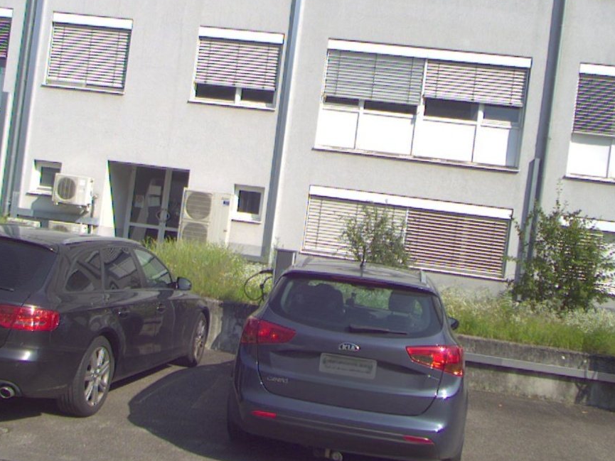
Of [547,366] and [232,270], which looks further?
[232,270]

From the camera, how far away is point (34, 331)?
5055 millimetres

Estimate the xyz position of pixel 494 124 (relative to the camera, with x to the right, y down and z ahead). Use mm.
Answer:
(3931, -2134, 15105)

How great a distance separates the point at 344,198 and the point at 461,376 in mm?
10553

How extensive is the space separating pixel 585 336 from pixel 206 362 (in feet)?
17.3

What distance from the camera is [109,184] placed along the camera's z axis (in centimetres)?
1581

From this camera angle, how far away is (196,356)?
324 inches

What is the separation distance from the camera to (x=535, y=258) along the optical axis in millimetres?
14310

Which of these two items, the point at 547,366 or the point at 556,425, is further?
the point at 547,366

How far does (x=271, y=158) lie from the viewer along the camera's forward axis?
15265 mm

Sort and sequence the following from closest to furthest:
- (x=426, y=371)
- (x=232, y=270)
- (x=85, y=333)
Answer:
(x=426, y=371), (x=85, y=333), (x=232, y=270)

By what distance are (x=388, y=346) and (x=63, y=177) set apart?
1217 centimetres

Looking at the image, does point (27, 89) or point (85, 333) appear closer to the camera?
point (85, 333)

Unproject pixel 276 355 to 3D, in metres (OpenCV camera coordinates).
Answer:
(-0.21, 0.82, 4.73)

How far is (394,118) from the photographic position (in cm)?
1526

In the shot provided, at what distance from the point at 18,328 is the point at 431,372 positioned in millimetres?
2873

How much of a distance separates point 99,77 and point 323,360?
41.6 feet

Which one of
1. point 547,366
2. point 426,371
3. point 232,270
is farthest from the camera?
point 232,270

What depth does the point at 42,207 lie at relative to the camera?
51.3 feet

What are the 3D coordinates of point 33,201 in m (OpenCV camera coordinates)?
(-6.24, -0.63, 15.65)

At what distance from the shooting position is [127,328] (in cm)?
599

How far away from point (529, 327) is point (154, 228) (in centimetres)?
999

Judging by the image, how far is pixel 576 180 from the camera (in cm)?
1477
